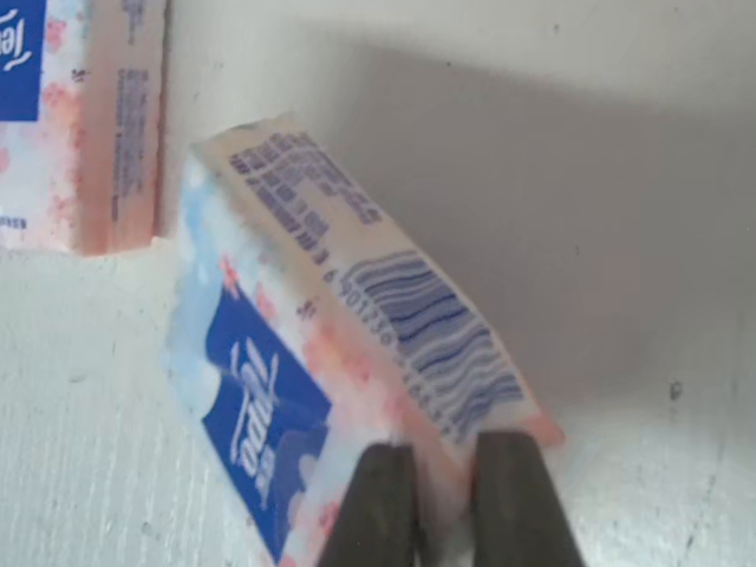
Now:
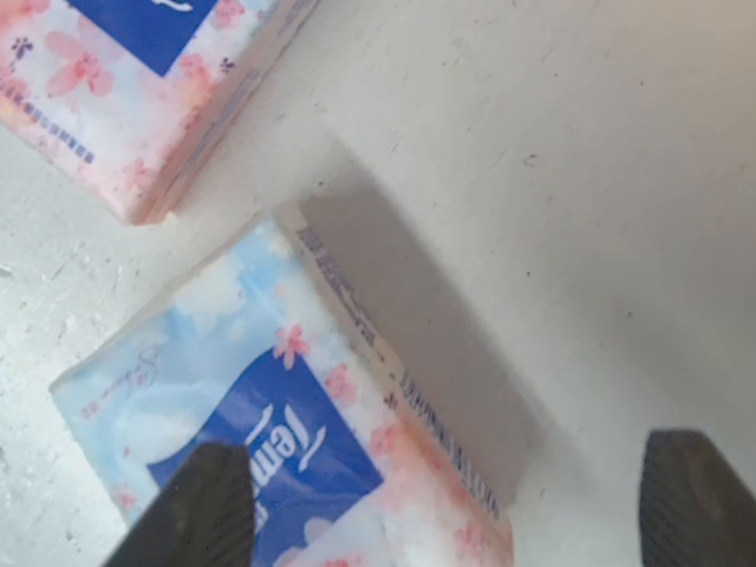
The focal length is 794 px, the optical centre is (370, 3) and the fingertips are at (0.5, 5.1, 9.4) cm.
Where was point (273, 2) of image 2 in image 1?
[87, 0]
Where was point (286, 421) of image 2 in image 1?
[248, 356]
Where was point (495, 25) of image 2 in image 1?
out of view
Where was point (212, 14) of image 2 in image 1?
[45, 45]
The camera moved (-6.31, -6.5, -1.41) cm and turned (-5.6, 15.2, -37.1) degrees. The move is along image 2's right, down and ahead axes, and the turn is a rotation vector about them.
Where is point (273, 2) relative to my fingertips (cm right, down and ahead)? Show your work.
Same point in image 1: (87, 0)
Lens distortion: small
Corrected for the turn = (87, 0) rotated by (5.6, -15.2, 37.1) degrees = (-75, -349)
Disparity in y = -349 - 2 = -351 px
Pixels from centre = -349 - 3 = -352 px
Depth = (focal length · move down - pixels from centre · move ahead) / disparity = (794 · (-6.5) - (-352) · (-1.41)) / (-351) = (-5161 - 496.32) / (-351) = -5657.32 / (-351) = 16.1 cm
Right of the camera = (x - centre x) · depth / focal length = (273 - 370) · 16.1 / 794 = -2.0 cm
Down from the camera = (y - centre y) · depth / focal length = (2 - 3) · 16.1 / 794 = 0.0 cm
Offset = (right, down, depth) - fingertips = (-2.0, 0.0, 16.1) - (0.5, 5.1, 9.4) = (-2.5, -5.1, 6.7) cm
Would closing now pinch that exact spot? no
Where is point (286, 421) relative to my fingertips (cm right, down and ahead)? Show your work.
Same point in image 1: (248, 356)
Lens distortion: small
Corrected for the turn = (248, 356) rotated by (5.6, -15.2, 37.1) degrees = (-147, 82)
Disparity in x = -147 - 286 = -433 px
Pixels from centre = -147 - 370 = -517 px
Depth = (focal length · move right - pixels from centre · move ahead) / disparity = (794 · (-6.31) - (-517) · (-1.41)) / (-433) = (-5010.14 - 728.97) / (-433) = -5739.11 / (-433) = 13.3 cm
Right of the camera ≈ -1.4 cm
Down from the camera ≈ 6.5 cm
Offset = (right, down, depth) - fingertips = (-1.4, 6.5, 13.3) - (0.5, 5.1, 9.4) = (-1.9, 1.4, 3.9) cm
Would closing now pinch that exact spot? no
